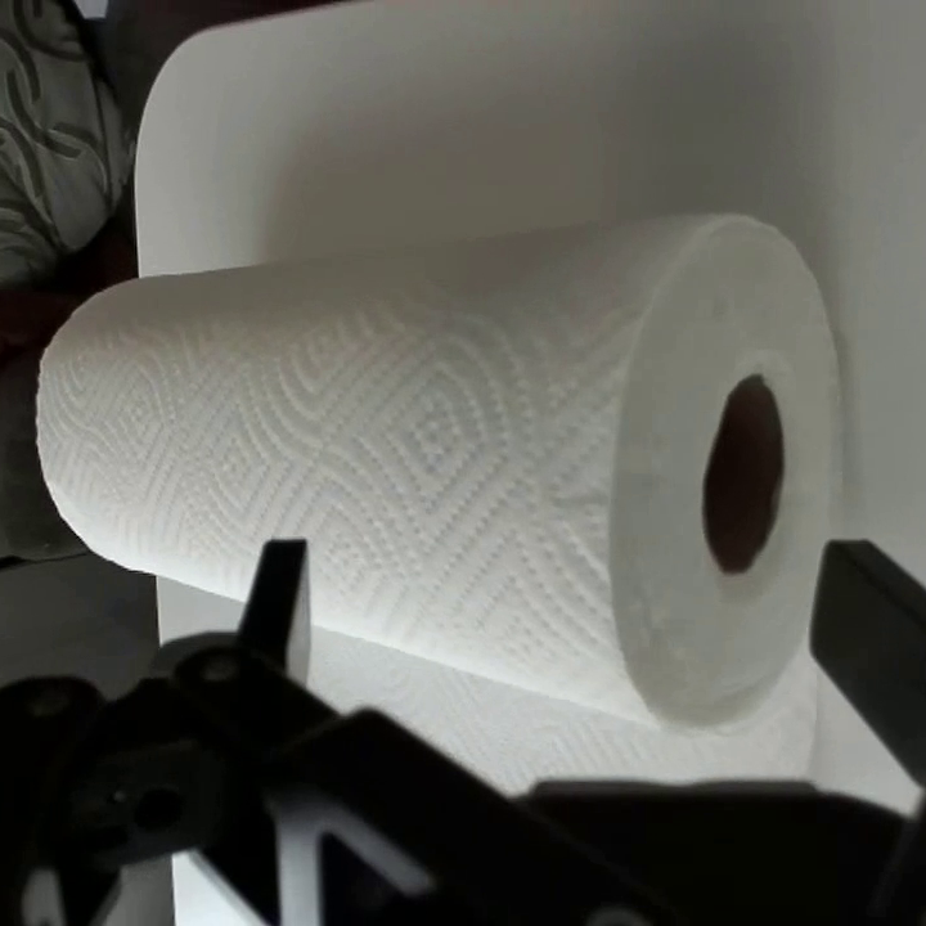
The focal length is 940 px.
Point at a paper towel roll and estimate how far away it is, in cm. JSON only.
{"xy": [518, 413], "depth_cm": 20.5}
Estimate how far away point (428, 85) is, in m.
0.361
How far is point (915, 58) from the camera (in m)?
0.243
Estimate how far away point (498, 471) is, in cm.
20.8
